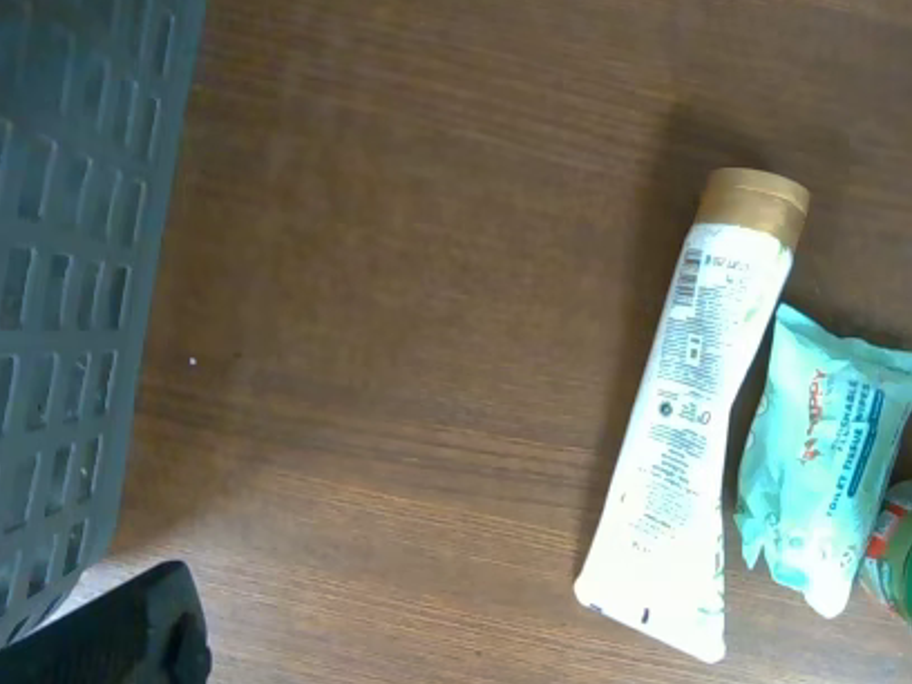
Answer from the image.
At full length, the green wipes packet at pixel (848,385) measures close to 11.5 cm.
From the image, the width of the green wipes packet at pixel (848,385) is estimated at 6.3 cm.
